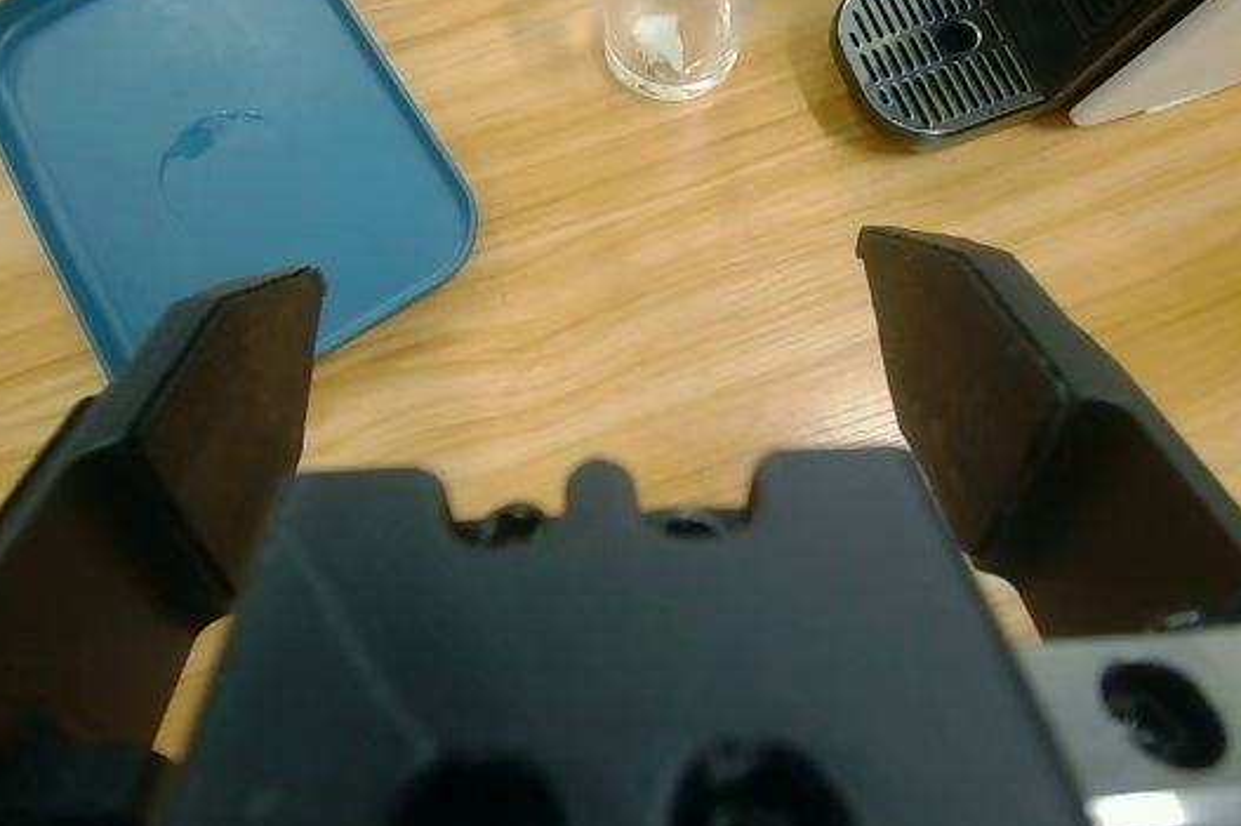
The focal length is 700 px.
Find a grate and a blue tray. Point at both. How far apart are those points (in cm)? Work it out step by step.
Grate: pixel (933, 64), depth: about 30.9 cm
Blue tray: pixel (201, 121), depth: about 32.8 cm
Difference in the image plane: about 33.5 cm
Depth difference = 32.8 - 30.9 = 1.9 cm
Straight-line distance = sqrt(difference in the image plane^2 + depth difference^2) = sqrt(33.5^2 + 1.9^2) = 33.6 cm
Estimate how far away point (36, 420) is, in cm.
29.7
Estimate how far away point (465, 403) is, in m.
0.300
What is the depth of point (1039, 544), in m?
0.081
